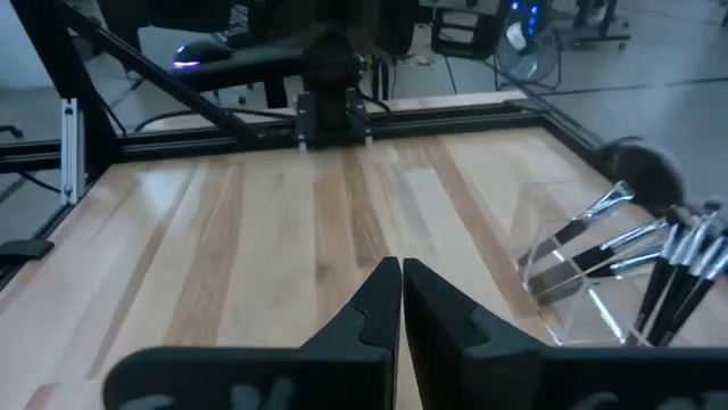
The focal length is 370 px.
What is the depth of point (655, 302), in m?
0.252
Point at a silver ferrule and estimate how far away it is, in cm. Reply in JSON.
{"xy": [620, 194], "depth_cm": 30.8}
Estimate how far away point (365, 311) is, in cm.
7.1
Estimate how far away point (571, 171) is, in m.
0.518
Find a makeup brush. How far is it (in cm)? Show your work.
Location: (560, 273)
Endpoints: (529, 288), (665, 220)
Span in the image = sqrt((665 - 529)^2 + (288 - 220)^2) = 152 px
True span: about 11.7 cm
Distance = focal length * true span / span in the image = 370 * 11.7 / 152 = 28.5 cm
